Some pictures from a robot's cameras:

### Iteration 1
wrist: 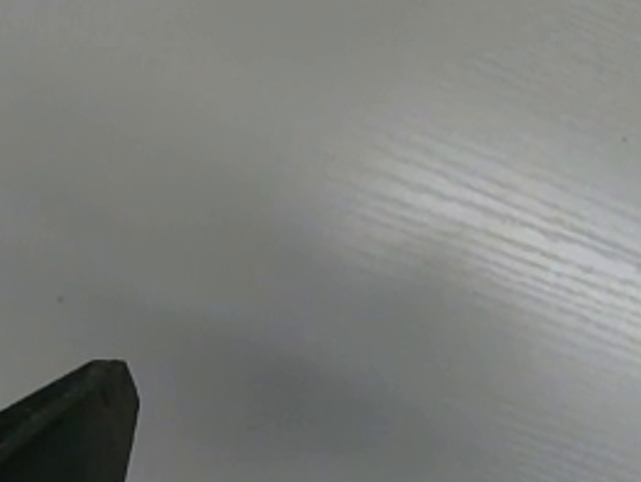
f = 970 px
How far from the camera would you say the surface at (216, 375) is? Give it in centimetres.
35.6 cm
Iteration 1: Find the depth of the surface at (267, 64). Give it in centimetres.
35.5 cm

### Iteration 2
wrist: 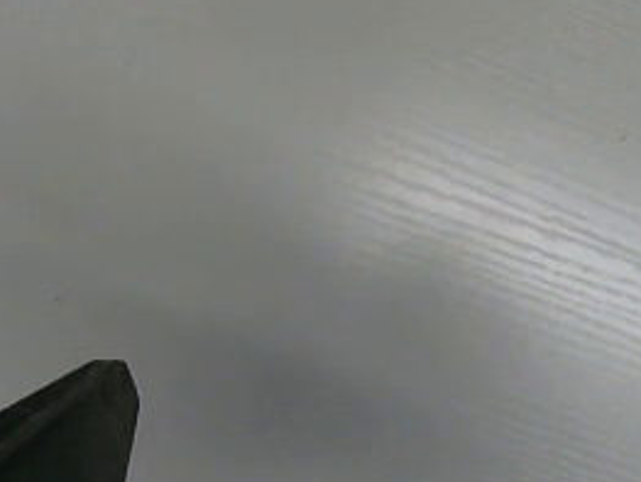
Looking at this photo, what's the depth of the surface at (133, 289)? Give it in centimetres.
36.0 cm

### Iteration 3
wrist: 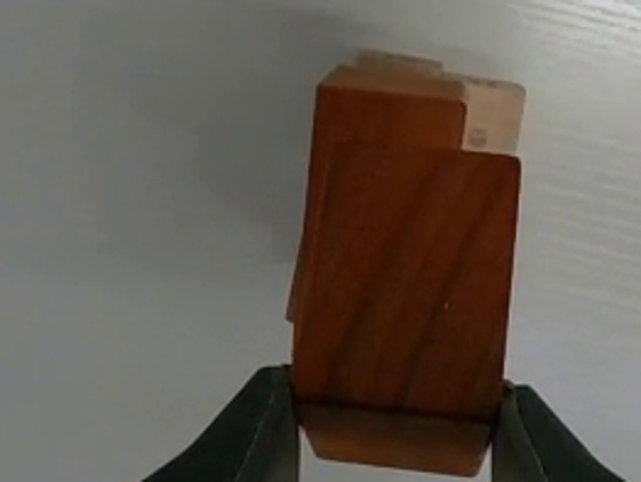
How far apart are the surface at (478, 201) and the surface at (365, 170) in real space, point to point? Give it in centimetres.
1.7 cm
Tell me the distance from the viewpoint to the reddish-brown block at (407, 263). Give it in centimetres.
13.7 cm

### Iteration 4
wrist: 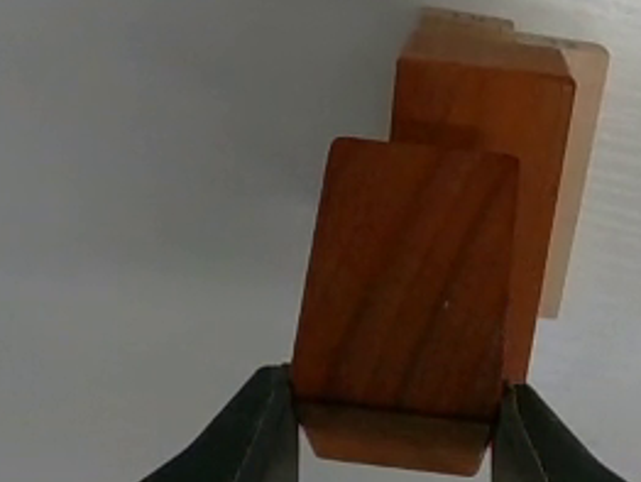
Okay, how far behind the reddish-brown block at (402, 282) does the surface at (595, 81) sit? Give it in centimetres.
10.6 cm
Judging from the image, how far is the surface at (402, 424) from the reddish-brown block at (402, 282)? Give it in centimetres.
2.0 cm
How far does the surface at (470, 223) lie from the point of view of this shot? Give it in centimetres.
13.6 cm
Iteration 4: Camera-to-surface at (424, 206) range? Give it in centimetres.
13.8 cm
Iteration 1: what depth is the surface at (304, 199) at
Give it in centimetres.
35.3 cm
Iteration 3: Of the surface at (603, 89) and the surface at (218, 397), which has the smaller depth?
the surface at (603, 89)
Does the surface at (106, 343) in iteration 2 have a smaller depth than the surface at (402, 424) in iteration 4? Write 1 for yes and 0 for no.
0
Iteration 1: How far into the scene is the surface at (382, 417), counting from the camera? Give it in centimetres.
34.9 cm
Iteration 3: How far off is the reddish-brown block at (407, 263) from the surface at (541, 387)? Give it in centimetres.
19.0 cm
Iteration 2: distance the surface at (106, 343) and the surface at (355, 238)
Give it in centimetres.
9.9 cm
